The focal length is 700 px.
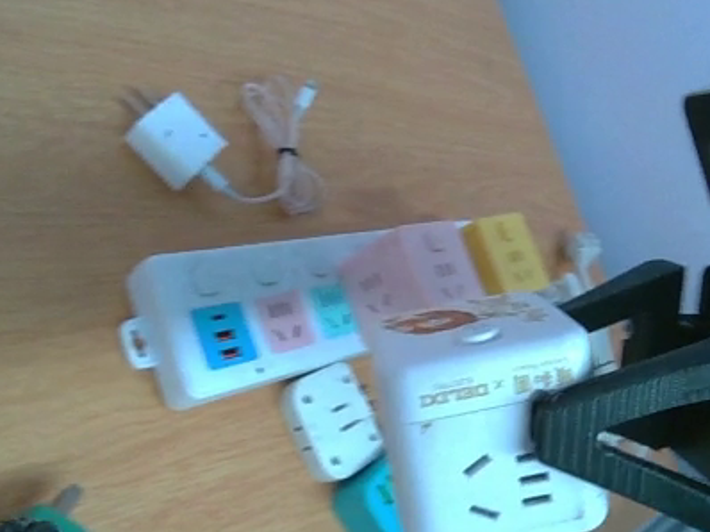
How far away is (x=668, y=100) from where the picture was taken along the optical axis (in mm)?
761

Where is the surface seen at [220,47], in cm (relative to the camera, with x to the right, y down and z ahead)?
(-9.3, -15.1, 50.0)

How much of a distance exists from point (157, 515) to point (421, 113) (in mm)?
426

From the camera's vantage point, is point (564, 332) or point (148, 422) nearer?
point (564, 332)

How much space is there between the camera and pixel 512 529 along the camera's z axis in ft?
0.59

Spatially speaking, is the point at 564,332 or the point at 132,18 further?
the point at 132,18

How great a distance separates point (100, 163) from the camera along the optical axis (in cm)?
40.0

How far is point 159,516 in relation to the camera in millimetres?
342

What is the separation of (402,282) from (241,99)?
18.4 cm

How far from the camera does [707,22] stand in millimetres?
732

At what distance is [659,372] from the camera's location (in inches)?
6.50

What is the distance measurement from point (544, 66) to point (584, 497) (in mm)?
769

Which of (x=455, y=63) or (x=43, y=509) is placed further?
(x=455, y=63)

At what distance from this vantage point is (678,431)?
0.23 m

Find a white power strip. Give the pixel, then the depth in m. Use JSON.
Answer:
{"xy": [179, 291], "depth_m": 0.364}

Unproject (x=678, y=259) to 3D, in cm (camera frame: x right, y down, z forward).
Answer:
(35.9, -0.7, 75.7)

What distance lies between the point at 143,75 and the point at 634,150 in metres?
0.56

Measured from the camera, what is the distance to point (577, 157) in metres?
0.84
